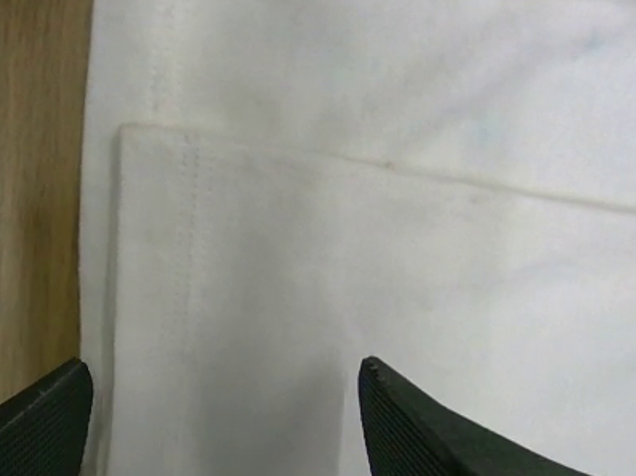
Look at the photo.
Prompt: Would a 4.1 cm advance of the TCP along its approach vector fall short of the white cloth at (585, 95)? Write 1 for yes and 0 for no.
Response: 1

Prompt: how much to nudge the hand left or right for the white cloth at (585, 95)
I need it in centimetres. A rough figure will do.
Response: That's 10 cm to the right.

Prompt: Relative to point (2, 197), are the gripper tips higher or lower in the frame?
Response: The gripper tips are lower in the frame.

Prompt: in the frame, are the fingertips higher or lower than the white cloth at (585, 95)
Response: The fingertips are lower in the frame.

